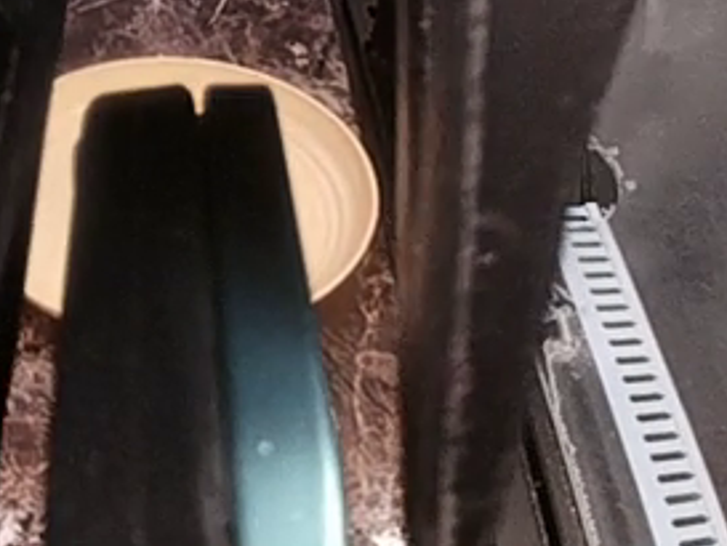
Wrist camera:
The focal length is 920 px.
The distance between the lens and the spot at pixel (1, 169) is 9 centimeters.
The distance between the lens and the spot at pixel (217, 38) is 56 centimeters.
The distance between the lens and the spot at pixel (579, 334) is 43 centimeters.
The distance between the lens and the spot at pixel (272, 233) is 7 centimeters.
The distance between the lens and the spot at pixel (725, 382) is 43 centimeters.
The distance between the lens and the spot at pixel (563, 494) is 37 centimeters.
